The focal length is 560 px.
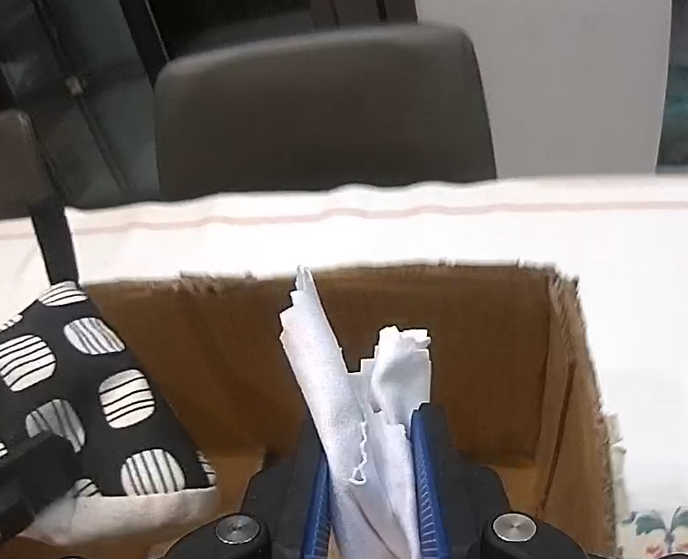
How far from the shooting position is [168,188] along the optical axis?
0.630m

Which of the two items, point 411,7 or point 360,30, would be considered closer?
point 360,30

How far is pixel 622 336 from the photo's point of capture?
33.9 cm

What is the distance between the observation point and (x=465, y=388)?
24.7 centimetres

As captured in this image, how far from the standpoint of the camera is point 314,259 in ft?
1.507

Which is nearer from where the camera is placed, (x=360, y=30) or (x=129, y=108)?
(x=360, y=30)

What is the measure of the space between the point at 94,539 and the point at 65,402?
0.137ft

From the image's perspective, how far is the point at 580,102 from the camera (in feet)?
4.036

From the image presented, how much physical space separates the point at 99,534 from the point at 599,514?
0.140 metres

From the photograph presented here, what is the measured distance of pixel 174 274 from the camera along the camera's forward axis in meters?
0.487

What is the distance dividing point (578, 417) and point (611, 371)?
0.595 feet

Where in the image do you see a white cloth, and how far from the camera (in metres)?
(363, 422), 0.114 metres

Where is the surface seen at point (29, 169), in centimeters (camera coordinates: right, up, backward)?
(-42.0, 14.4, -65.0)

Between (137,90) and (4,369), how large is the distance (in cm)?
168.3

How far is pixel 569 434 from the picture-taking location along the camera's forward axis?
0.185 meters

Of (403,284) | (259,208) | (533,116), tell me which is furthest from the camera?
(533,116)

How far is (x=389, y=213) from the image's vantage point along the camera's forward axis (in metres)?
0.478

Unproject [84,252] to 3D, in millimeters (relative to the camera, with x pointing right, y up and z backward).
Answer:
(-276, 28, -549)
